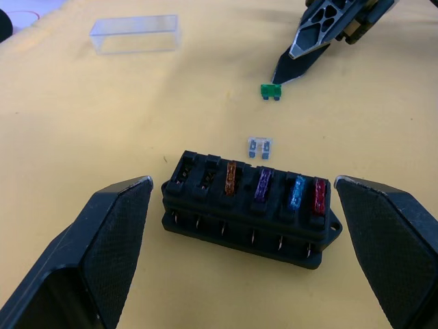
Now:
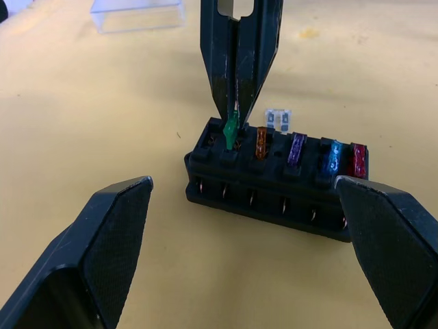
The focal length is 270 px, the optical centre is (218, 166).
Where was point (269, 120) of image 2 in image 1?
[252, 147]
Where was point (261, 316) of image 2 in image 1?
out of view
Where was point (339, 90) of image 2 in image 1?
[321, 121]
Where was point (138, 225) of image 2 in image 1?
on the gripper
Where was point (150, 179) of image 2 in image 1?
on the gripper
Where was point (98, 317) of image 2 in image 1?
on the gripper
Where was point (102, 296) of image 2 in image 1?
on the gripper
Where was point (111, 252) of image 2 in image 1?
on the gripper
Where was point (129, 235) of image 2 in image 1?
on the gripper
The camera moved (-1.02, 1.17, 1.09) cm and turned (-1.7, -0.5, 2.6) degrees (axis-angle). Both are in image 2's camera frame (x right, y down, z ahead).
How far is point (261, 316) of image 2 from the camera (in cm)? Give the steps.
In image 1: out of view, so can't triangulate
Depth by eye ≈ 11.6 cm
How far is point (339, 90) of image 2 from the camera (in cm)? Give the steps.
In image 1: (321, 121)
Lens distortion: small
Corrected for the turn = (321, 121) rotated by (1.7, 0.5, -2.6) degrees = (322, 108)
Disparity in y = 108 - 90 = 18 px
Pixels from centre = 108 - 166 = -58 px
Depth = (focal length · move down - pixels from centre · move ahead) / disparity = (270 · 1.17 - (-58) · 1.09) / 18 = (315.9 - (-63.22)) / 18 = 379.12 / 18 = 21.1 cm
